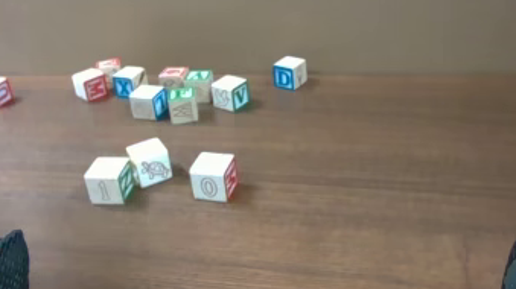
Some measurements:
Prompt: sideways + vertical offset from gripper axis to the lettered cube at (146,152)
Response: left 4.3 in, down 6.6 in

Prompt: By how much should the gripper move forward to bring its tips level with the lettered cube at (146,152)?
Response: approximately 11.9 in

